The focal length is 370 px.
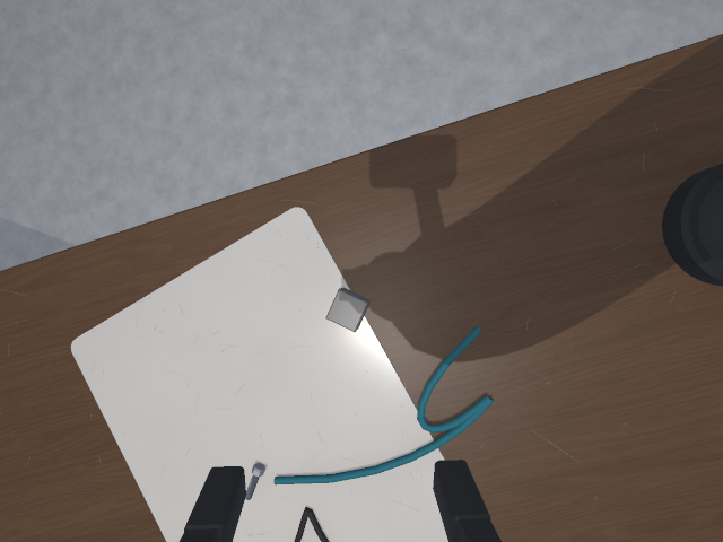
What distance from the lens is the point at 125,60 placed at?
134.0cm

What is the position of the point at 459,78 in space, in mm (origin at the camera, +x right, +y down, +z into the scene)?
(317, -625, 1200)

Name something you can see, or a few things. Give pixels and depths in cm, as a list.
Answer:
- bolt [257, 474]: 30.4 cm
- block [348, 309]: 27.9 cm

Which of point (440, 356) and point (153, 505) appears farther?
point (153, 505)

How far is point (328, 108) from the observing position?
1.252m

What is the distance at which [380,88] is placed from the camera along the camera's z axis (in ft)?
4.038

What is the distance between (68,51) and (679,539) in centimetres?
199.1

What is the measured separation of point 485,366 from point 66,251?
1.253 ft

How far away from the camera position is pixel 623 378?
11.08 inches

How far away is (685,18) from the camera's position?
1.121 metres

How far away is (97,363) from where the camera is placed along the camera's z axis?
0.331m

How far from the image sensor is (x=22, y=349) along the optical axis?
1.125 feet

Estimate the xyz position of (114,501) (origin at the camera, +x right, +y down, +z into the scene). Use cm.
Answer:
(-22.1, 20.7, 33.2)

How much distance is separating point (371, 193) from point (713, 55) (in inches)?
10.71

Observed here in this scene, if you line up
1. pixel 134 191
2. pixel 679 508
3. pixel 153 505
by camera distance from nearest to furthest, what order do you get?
pixel 679 508 → pixel 153 505 → pixel 134 191

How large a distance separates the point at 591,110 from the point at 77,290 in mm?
460

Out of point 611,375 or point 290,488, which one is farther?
point 290,488

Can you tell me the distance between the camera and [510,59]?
1.181 meters
